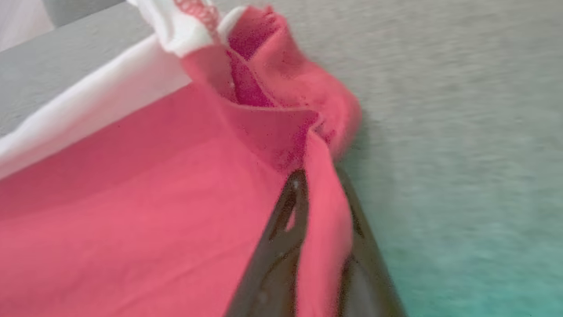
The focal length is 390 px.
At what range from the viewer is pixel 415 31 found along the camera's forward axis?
12.6 cm

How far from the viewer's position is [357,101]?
0.12m

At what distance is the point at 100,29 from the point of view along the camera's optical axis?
0.21 metres

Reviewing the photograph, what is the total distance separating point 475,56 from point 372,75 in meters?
0.03

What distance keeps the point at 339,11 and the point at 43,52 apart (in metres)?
0.18

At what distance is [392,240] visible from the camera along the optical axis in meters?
0.10

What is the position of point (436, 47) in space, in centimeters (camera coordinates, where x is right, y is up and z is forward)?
(5.0, 3.6, 12.0)

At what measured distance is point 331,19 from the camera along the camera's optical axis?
144 mm

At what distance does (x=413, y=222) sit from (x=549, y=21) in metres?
0.08

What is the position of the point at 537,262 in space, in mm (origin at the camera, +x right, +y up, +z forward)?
(58, -24, 83)

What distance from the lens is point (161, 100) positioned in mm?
142

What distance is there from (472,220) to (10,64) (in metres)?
0.26

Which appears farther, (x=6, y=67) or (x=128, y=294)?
(x=6, y=67)

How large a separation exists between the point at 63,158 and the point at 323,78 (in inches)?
4.11

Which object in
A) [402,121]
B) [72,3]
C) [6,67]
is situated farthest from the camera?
[72,3]

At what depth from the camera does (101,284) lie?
0.397 ft

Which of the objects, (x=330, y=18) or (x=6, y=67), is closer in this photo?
(x=330, y=18)

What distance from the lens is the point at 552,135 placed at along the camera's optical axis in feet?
0.31

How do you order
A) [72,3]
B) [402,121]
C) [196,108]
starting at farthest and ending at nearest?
[72,3]
[196,108]
[402,121]

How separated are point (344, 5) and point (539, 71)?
7.3cm

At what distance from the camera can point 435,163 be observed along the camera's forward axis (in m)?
0.10

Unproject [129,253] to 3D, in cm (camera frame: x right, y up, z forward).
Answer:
(-4.6, -2.9, 12.2)

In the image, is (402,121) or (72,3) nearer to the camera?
(402,121)
